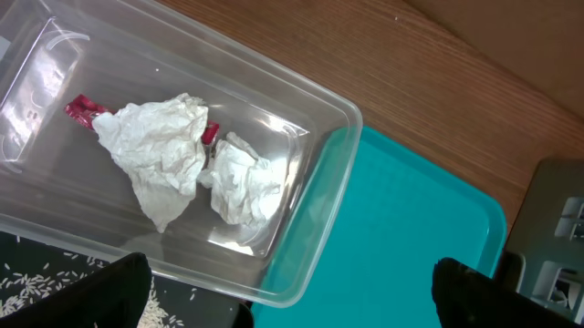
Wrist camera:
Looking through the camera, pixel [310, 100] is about 28 centimetres away.
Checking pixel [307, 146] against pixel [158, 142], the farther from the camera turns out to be pixel [307, 146].
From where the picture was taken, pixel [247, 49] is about 25 centimetres away.
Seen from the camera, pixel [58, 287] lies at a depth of 28 centimetres.
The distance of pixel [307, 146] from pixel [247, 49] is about 14 centimetres.
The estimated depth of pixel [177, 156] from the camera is 28 centimetres.
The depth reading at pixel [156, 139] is 28 centimetres.
